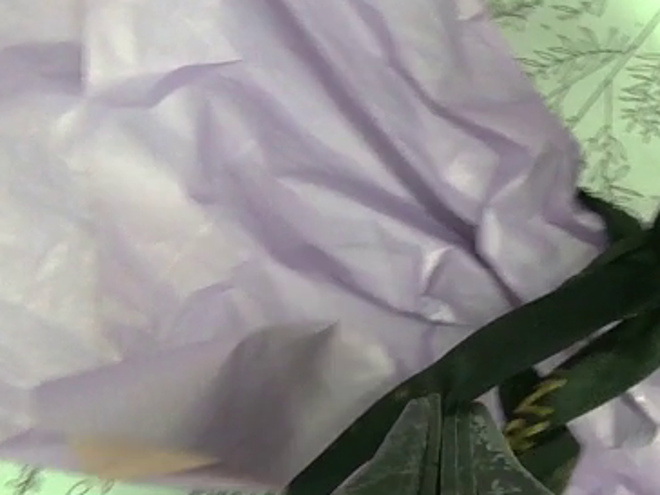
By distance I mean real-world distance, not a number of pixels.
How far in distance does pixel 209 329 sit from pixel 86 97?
7.5 cm

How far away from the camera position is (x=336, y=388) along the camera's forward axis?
0.195m

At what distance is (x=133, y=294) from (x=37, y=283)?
1.07 inches

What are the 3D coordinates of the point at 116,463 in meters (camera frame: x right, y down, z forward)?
(-0.054, 0.056, 0.208)

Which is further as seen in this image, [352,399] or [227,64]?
[227,64]

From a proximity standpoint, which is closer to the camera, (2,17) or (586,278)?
(586,278)

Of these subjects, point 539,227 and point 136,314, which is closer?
point 539,227

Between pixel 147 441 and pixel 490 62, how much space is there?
13.2 cm

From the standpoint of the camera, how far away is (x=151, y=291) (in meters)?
0.222

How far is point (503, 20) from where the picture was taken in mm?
266

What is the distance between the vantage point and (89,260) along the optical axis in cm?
22.8

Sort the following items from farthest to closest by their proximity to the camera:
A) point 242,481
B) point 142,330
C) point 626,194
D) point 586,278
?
point 626,194, point 142,330, point 242,481, point 586,278

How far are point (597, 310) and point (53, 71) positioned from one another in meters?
0.167

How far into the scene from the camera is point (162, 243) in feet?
0.737

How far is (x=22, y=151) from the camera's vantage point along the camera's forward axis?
237 millimetres

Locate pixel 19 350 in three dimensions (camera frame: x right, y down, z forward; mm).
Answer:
(-82, 29, 225)

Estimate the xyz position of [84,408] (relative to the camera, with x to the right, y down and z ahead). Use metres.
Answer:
(-0.063, 0.043, 0.214)

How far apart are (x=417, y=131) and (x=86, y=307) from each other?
10.2 centimetres

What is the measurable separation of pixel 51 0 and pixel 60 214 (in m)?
0.064

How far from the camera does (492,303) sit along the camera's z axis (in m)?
0.190

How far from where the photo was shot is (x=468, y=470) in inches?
3.88

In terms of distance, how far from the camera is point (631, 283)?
0.562 feet

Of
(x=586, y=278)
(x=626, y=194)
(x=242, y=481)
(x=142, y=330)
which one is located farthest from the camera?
(x=626, y=194)
